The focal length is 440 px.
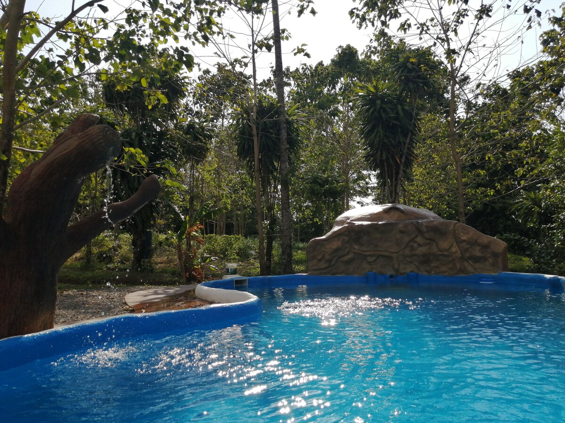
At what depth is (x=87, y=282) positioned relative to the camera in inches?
503

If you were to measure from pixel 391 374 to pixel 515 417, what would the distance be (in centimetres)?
133

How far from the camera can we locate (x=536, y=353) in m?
5.48

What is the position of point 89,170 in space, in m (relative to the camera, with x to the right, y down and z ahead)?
(-2.22, -0.48, 5.10)

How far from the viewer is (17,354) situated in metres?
4.84

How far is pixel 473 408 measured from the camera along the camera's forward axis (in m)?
3.86

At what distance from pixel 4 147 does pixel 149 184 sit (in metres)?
1.71

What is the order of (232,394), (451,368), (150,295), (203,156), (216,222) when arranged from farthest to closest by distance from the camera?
(216,222), (203,156), (150,295), (451,368), (232,394)

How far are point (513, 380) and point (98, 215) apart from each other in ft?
16.8

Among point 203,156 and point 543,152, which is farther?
point 543,152

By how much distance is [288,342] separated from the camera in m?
6.21

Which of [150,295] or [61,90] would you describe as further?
[150,295]

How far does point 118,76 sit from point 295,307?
17.8 feet

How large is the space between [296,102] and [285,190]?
5.01 m

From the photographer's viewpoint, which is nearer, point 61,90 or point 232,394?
point 232,394

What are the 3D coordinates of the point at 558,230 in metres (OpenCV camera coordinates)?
(7.88, 0.53, 12.65)

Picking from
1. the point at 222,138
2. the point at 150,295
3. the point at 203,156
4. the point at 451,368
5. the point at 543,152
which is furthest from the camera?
the point at 222,138

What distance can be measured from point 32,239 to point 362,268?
977 cm

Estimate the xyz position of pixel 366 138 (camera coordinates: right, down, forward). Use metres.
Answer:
(3.45, -3.02, 18.27)

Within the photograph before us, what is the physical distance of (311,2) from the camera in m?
14.4

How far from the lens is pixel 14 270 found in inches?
194

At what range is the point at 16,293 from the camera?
4922mm

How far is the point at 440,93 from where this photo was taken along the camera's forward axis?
2050cm
